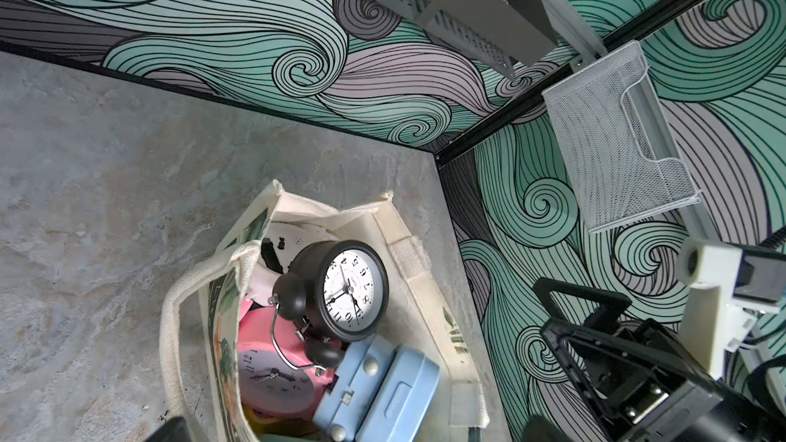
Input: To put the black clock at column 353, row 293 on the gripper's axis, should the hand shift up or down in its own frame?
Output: down
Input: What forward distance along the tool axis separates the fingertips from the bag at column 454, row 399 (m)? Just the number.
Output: 0.177
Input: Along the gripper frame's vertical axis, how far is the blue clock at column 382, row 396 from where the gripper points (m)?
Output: down: 0.156
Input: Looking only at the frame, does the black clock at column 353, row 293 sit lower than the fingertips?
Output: no
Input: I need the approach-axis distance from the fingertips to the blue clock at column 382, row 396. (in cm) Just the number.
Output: 13.5
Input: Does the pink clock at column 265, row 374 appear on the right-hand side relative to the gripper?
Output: no
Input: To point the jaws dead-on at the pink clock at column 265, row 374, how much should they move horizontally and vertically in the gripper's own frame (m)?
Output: left: 0.085, down: 0.169
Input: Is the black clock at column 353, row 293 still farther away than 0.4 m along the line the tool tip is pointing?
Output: no
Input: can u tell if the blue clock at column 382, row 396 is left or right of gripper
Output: right
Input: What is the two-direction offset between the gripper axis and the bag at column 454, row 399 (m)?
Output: right: 0.099, down: 0.213
